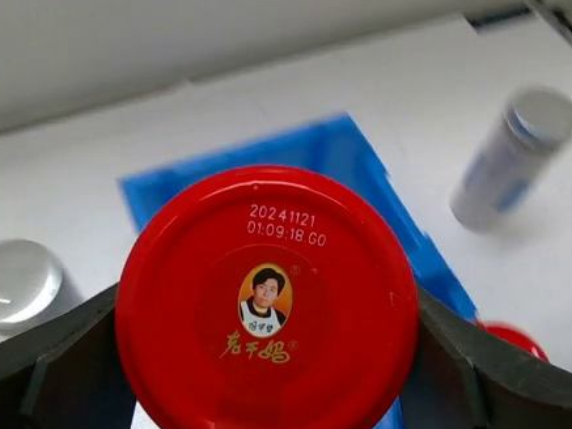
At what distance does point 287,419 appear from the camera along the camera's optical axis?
0.105 metres

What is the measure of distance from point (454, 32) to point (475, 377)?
709mm

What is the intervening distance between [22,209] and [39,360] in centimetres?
47.5

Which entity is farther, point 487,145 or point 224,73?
point 224,73

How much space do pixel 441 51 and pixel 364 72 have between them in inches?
4.62

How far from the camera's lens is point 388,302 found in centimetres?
11.1

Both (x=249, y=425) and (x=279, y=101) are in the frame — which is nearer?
(x=249, y=425)

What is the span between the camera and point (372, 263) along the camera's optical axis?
0.113 metres

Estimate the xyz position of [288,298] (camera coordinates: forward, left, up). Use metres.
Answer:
(0.111, -0.001, -0.018)

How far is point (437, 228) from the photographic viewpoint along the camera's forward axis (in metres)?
0.531

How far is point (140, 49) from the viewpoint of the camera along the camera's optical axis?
565 mm

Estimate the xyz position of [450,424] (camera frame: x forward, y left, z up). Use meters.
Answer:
(0.089, -0.029, -0.037)

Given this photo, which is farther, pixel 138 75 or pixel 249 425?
pixel 138 75

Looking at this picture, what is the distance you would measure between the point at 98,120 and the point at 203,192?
505 millimetres

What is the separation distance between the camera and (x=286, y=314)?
0.111m

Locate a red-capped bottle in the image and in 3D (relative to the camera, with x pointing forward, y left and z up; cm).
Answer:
(266, 318), at (11.0, 0.4, -2.3)

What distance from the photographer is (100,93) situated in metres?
0.589

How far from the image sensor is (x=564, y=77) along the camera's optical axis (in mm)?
672
